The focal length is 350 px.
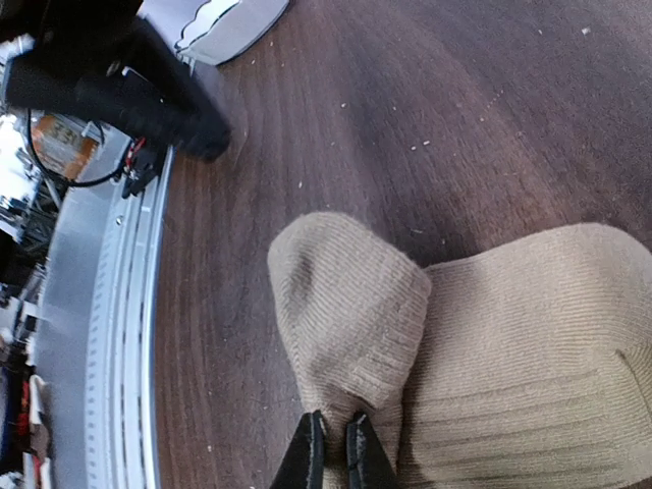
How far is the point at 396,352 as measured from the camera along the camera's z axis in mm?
87

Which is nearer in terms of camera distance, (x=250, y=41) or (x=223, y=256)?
(x=223, y=256)

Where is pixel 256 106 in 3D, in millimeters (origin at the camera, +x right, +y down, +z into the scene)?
(-52, -95, 225)

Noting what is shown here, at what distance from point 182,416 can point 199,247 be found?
100mm

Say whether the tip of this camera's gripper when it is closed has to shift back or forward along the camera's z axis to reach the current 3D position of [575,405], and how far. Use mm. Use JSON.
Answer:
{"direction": "back", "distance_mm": 21}

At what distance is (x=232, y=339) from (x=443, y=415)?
10.4 centimetres

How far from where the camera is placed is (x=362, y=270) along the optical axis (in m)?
0.089

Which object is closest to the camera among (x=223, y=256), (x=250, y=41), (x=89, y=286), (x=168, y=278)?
(x=223, y=256)

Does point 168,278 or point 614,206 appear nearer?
point 614,206

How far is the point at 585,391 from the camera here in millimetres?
70

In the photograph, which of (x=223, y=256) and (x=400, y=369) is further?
(x=223, y=256)

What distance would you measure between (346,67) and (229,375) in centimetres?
17.6

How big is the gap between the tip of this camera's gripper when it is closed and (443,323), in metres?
0.046

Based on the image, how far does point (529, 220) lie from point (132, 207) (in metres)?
0.325

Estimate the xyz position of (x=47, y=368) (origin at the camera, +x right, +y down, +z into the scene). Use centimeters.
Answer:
(-40.0, 17.8, 35.0)

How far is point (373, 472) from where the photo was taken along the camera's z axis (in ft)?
0.200

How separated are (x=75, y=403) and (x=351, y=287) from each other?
0.335 meters

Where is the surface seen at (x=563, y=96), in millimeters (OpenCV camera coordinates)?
(89, -56, 103)

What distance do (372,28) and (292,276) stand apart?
172 mm

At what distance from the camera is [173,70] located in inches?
4.00

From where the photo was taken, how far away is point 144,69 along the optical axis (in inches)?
4.17

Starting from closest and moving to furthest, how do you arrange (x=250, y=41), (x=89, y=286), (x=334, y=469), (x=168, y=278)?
(x=334, y=469) → (x=168, y=278) → (x=250, y=41) → (x=89, y=286)

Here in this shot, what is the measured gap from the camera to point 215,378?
0.506ft

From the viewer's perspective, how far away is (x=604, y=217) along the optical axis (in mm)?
84

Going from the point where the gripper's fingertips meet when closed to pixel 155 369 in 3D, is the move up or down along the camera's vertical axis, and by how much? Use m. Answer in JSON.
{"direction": "down", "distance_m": 0.025}

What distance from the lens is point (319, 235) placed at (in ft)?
0.311

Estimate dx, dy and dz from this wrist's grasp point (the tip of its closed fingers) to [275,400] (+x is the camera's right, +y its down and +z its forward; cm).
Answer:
(-2.4, 1.0, 3.8)
